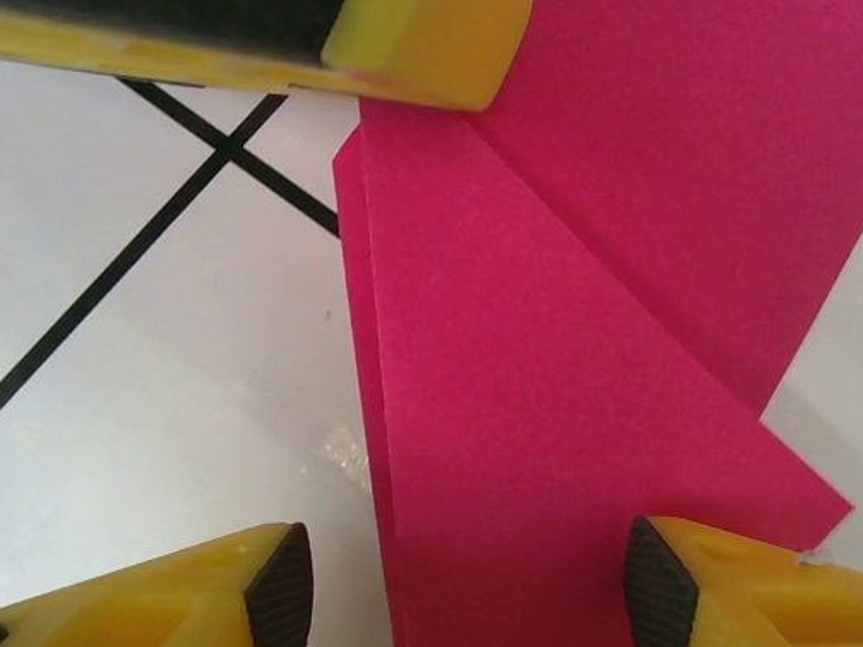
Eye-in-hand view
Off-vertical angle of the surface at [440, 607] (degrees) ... 78
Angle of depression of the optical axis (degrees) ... 75
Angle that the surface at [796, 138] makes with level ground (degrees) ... 8
